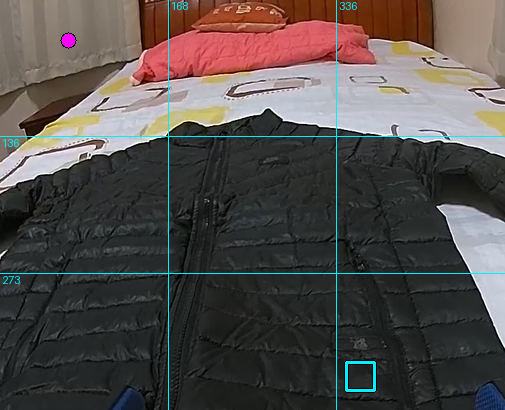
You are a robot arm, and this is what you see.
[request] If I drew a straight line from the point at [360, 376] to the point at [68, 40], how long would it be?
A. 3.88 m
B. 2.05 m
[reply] B.
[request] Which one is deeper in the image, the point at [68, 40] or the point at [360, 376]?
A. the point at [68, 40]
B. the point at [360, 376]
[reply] A.
